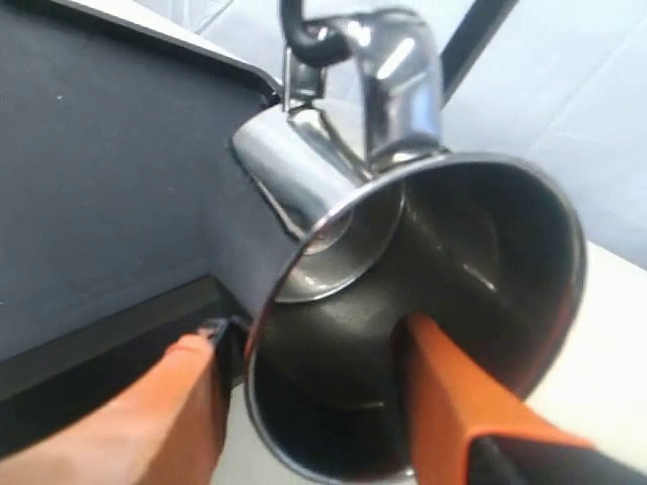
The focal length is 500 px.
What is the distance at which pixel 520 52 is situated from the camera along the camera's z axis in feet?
1.877

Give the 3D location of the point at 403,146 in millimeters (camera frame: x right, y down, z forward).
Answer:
(16, -15, 96)

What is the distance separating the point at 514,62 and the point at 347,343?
0.528 metres

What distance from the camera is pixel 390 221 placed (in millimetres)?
154

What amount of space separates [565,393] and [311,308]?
391mm

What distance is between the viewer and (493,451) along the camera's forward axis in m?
0.068

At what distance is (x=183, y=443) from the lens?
0.081 meters

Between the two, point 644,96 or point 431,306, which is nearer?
point 431,306

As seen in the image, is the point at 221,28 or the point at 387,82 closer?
the point at 387,82

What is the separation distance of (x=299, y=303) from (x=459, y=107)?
0.542 metres

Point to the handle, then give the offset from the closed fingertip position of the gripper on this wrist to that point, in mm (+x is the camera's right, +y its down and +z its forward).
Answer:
(399, 70), offset (15, -61, -26)

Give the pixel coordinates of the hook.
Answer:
[303, 35]

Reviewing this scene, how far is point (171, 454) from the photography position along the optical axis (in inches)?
2.88

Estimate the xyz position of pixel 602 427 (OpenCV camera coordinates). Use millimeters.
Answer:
(245, 180, 441)

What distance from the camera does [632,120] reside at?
57.8 centimetres

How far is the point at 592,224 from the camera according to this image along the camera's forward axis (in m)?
0.677

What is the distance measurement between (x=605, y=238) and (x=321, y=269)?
2.139ft

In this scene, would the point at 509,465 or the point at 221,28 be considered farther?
the point at 221,28

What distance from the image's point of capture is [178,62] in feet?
0.833
